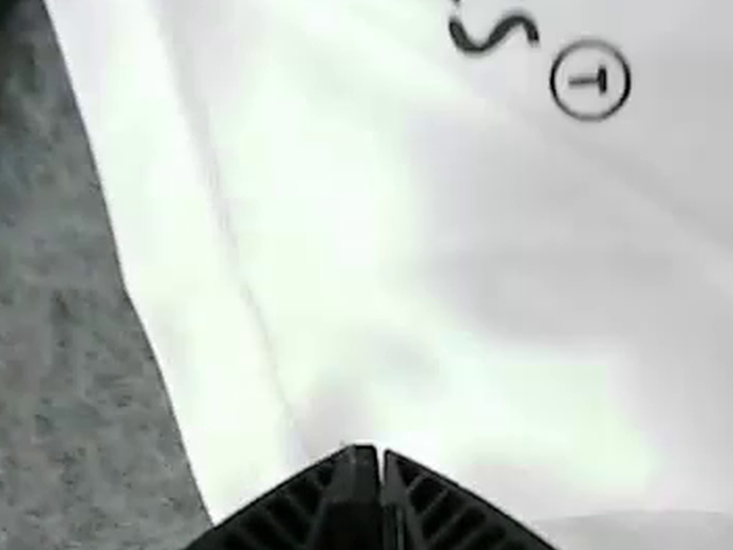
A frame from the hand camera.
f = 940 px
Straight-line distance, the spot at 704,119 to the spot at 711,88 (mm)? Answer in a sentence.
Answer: A straight line from the spot at 704,119 to the spot at 711,88 would be 5 mm long.
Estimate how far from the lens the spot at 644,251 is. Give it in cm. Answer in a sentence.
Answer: The camera is separated from the spot at 644,251 by 15.4 cm.
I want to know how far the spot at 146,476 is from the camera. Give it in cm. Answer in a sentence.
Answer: In this image, the depth of the spot at 146,476 is roughly 17.1 cm.
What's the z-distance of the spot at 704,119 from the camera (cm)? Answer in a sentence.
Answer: The distance from the camera to the spot at 704,119 is 14.8 cm.
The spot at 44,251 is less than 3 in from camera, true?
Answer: no
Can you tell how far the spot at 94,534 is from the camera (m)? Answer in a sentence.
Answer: The spot at 94,534 lies at roughly 0.175 m from the camera.
